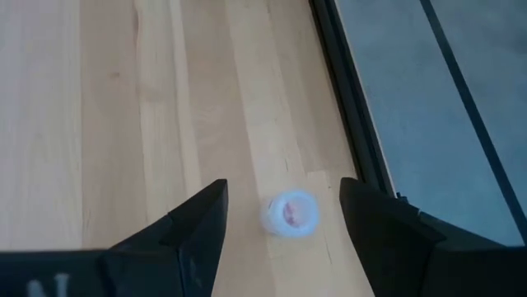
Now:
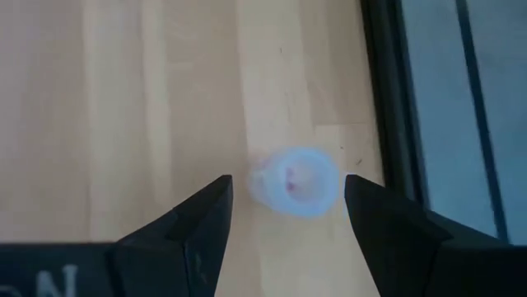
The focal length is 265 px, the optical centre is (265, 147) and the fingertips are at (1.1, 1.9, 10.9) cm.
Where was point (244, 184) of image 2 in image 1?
[258, 221]
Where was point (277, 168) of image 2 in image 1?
[278, 204]
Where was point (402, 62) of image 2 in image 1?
[364, 118]
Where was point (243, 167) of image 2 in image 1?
[256, 209]
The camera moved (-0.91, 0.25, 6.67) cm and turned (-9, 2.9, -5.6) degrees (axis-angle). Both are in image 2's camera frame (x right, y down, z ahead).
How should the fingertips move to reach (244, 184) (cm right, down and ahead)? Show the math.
Same point in image 1: (258, 221)
Lens distortion: small
Corrected for the turn = (258, 221) rotated by (9, -2.9, 5.6) degrees = (240, 176)
Parallax in y = 176 - 184 = -8 px, too small to triangulate
Depth ~ 16.8 cm
Right of the camera = (x - centre x) * depth / focal length = (244 - 265) * 16.8 / 265 = -1.3 cm
Down from the camera = (y - centre y) * depth / focal length = (184 - 147) * 16.8 / 265 = 2.3 cm
From the fingertips = (right, down, depth) - fingertips = (-1.3, 2.3, 16.8) - (1.1, 1.9, 10.9) = (-2.4, 0.4, 5.9) cm
Between the fingers? no
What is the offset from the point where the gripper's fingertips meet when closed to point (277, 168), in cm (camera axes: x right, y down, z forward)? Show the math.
Same point in image 1: (278, 204)
Lens distortion: small
Corrected for the turn = (278, 204) rotated by (9, -2.9, 5.6) degrees = (261, 162)
Parallax in x = 261 - 277 = -16 px
Pixels from centre = 261 - 265 = -4 px
Depth = (focal length * move right - pixels from centre * move ahead) / parallax = (265 * (-0.91) - (-4) * 6.67) / (-16) = (-241.15 - (-26.68)) / (-16) = -214.47 / (-16) = 13.4 cm
Right of the camera = (x - centre x) * depth / focal length = (277 - 265) * 13.4 / 265 = 0.6 cm
Down from the camera = (y - centre y) * depth / focal length = (168 - 147) * 13.4 / 265 = 1.1 cm
From the fingertips = (right, down, depth) - fingertips = (0.6, 1.1, 13.4) - (1.1, 1.9, 10.9) = (-0.5, -0.8, 2.5) cm
Between the fingers? no
